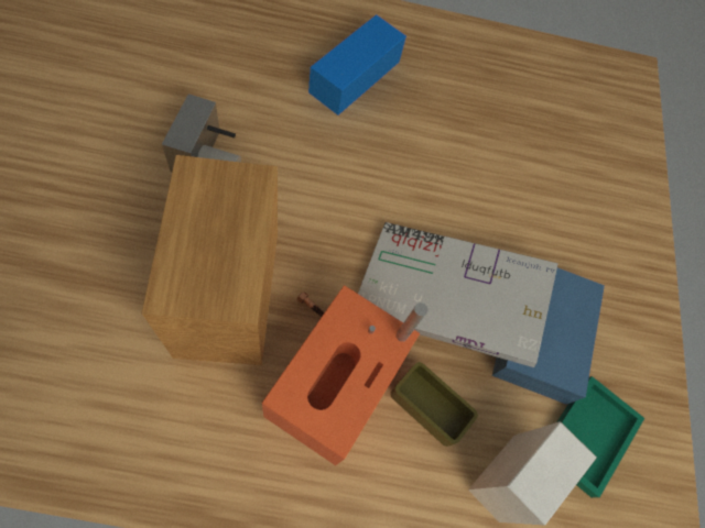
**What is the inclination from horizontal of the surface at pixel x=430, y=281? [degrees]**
Approximately 14°

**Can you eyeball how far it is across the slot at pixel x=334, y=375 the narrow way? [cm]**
Approximately 1.9 centimeters

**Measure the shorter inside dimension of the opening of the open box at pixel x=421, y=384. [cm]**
Approximately 2.9 centimeters

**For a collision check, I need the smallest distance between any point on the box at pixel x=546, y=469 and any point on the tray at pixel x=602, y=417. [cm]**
Approximately 0.4 centimeters

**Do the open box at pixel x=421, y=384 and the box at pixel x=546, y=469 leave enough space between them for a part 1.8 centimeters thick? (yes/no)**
Yes

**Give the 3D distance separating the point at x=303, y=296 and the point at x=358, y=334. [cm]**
Approximately 8.9 centimeters

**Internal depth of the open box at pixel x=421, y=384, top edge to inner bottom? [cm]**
Approximately 2.0 centimeters

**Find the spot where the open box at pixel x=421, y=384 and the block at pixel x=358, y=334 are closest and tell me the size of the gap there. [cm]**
Approximately 0.8 centimeters

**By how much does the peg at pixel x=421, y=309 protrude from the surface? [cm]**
Approximately 6.4 centimeters

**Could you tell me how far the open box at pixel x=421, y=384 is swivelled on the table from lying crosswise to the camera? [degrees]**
Approximately 42°

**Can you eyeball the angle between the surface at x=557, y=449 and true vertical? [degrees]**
Approximately 90°

